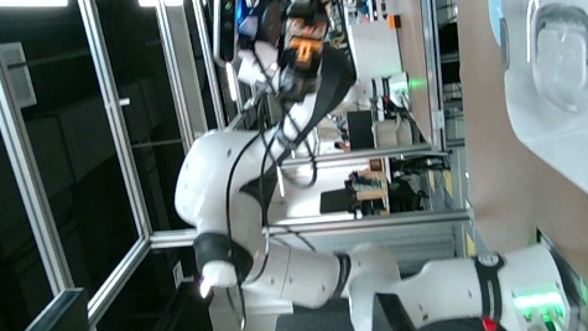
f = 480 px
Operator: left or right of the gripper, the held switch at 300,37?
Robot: Right
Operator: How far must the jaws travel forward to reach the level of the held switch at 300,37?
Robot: 0.376 metres
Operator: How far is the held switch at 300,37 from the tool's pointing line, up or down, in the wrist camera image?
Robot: Up 0.116 metres
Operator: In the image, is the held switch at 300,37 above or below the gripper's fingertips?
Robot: Above
